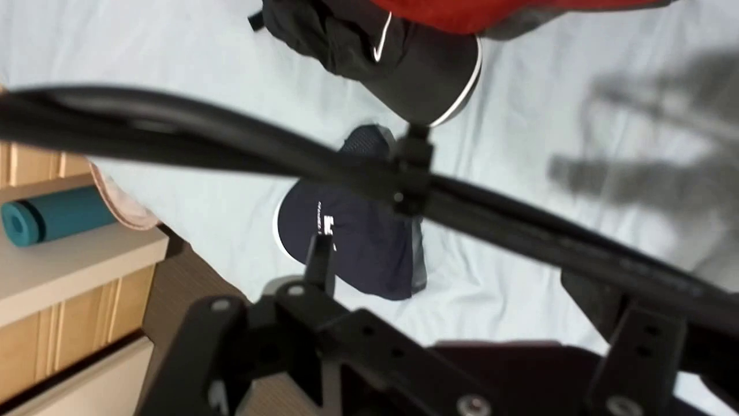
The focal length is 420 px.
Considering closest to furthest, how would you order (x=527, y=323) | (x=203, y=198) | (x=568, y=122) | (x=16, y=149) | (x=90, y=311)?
(x=568, y=122)
(x=527, y=323)
(x=203, y=198)
(x=16, y=149)
(x=90, y=311)

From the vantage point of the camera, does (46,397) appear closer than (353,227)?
No

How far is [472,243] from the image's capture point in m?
0.47

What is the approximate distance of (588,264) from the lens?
10.1 centimetres

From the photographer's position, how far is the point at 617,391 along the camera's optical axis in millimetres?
72

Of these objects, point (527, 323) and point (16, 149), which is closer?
point (527, 323)

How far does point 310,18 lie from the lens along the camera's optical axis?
466mm

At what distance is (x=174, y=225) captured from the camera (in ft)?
2.38

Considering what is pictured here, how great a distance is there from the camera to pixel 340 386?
0.321 feet

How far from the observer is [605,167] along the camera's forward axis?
397mm

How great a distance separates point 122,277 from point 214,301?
81.50 inches

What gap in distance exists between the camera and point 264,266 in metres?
0.65

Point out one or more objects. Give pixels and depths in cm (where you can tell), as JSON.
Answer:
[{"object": "navy cap", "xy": [357, 242], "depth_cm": 48.9}, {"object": "cable", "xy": [260, 142]}]

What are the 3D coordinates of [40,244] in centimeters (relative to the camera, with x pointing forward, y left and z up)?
(160.8, 125.5, -13.2)

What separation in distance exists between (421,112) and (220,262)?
43.0 cm

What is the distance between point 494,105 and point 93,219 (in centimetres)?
176.8

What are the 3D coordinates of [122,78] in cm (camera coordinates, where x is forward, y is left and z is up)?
(68.8, 40.5, 21.2)

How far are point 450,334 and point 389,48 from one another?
339mm
